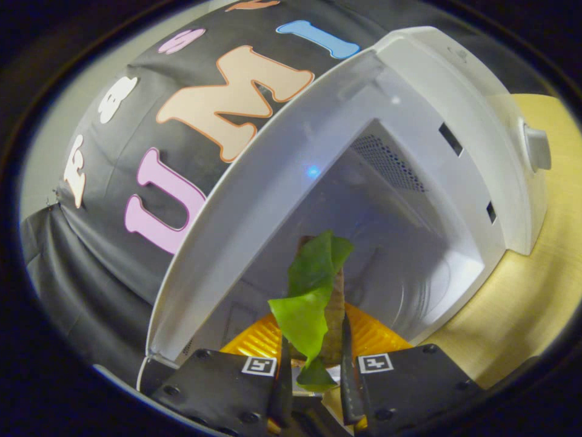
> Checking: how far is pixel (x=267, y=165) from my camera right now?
Somewhere near 7.3 centimeters.
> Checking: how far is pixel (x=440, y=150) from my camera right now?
Somewhere near 7.6 centimeters.
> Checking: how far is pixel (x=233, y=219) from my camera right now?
Somewhere near 7.7 centimeters.
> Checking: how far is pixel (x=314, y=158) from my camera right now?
Somewhere near 7.4 centimeters.
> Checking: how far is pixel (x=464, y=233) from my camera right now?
Somewhere near 10.5 centimeters.
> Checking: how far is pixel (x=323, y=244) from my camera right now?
Somewhere near 10.7 centimeters.
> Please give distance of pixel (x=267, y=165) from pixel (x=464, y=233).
It comes to 14.9 centimeters.
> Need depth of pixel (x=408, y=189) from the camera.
Pixel (x=408, y=189) sits about 12.4 centimeters away.
